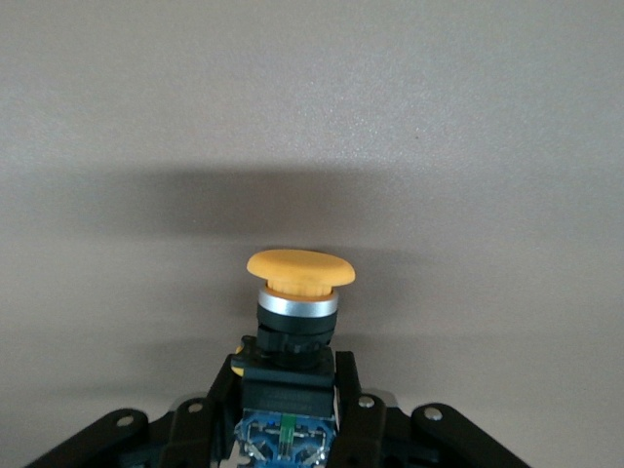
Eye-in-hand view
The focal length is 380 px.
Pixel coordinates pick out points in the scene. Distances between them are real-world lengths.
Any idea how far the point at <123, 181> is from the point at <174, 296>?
5.3 cm

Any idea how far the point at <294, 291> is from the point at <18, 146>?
13.0 cm

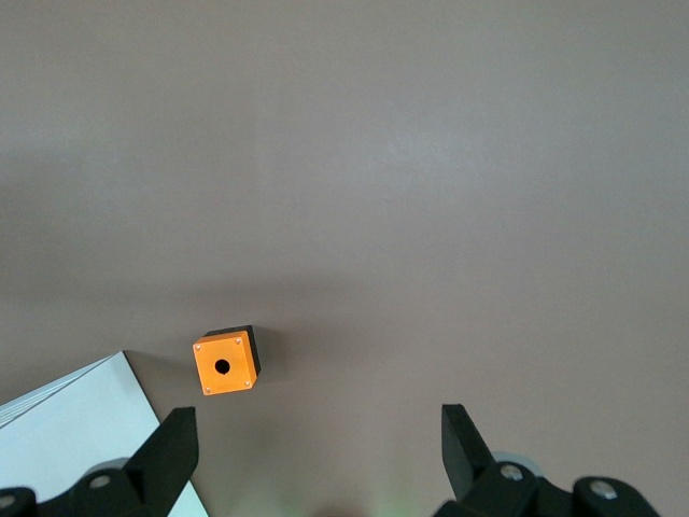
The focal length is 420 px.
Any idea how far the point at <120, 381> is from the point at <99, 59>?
46.8 cm

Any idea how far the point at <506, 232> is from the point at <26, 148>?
72.3 cm

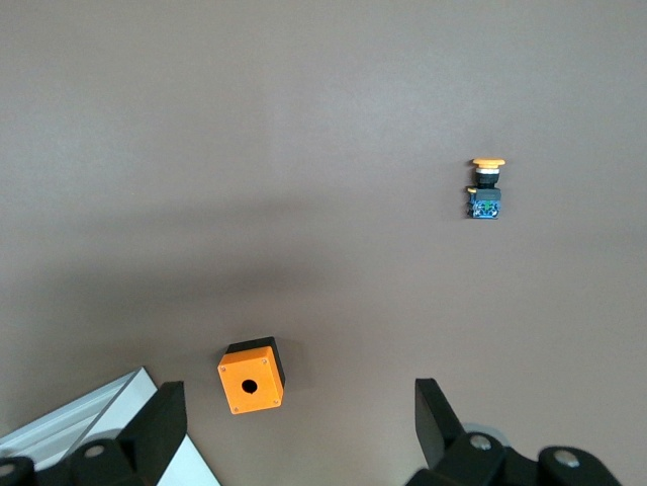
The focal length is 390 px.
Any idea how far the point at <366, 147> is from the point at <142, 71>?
30.8 cm

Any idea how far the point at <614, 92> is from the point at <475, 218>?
23.2 cm

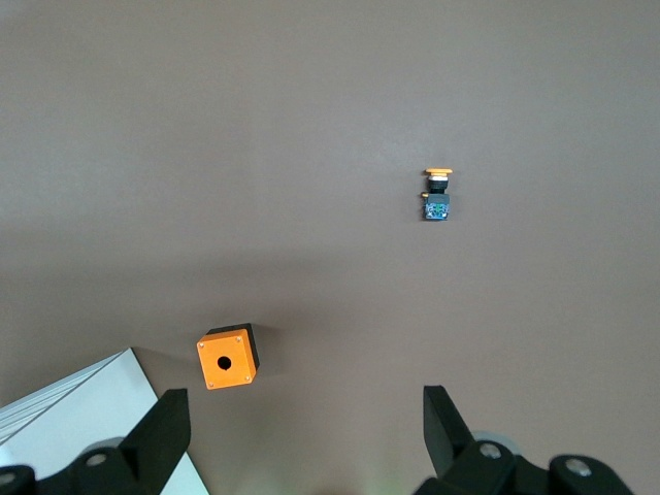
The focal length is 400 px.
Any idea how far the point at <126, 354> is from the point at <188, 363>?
9.9 cm

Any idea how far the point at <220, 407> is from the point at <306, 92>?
54.1 cm

